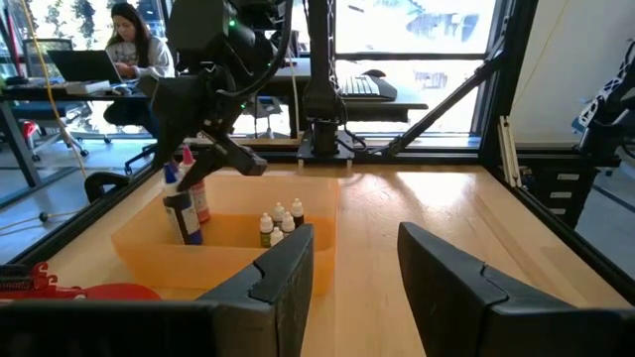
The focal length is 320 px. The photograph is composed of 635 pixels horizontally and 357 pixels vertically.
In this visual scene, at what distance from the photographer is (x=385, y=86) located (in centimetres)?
120.4

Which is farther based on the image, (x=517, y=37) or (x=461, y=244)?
(x=517, y=37)

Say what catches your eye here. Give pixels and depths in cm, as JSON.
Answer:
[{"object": "person", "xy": [130, 45], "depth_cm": 242.0}]

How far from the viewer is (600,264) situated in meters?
0.41

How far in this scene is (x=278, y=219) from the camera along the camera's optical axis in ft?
1.48

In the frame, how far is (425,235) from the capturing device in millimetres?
94

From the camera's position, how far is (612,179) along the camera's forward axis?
2.78 metres

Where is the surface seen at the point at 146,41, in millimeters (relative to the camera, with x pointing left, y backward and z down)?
(1347, -2465, -1091)

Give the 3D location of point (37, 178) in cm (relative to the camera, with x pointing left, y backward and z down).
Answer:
(221.6, -248.8, -2.4)

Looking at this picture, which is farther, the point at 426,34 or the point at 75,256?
the point at 426,34

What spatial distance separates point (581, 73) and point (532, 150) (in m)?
2.98

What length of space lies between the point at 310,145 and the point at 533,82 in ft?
10.18

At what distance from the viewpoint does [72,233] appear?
1.503ft

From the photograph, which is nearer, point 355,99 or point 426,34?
point 355,99

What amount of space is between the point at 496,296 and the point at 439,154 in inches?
29.20

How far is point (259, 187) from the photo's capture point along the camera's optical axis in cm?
51.9

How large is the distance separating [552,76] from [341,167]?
3181 millimetres

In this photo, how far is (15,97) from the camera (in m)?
1.85
